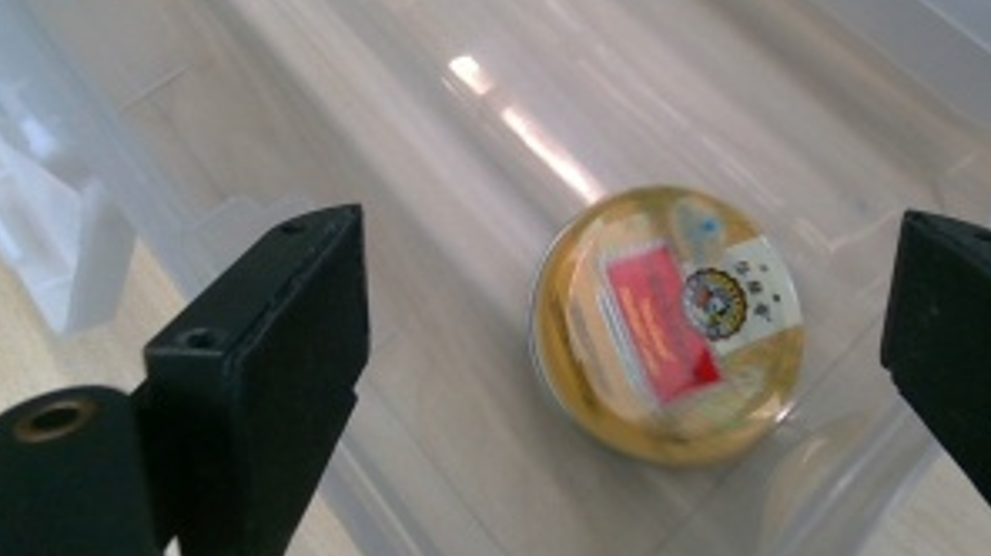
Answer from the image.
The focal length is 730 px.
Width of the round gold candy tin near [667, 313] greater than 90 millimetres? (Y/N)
N
